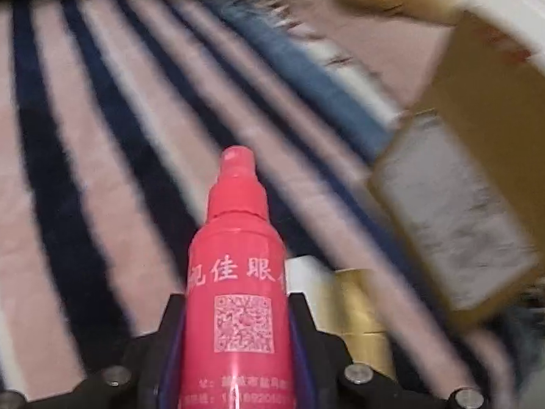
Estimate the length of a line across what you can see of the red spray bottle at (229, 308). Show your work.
Actual span ≈ 2.9 cm
Edge pixels: (185, 308), (287, 308)
Span in the image = 287 − 185 = 102 px
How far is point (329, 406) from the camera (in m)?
0.072
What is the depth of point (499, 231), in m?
0.194
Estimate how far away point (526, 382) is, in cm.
22.3
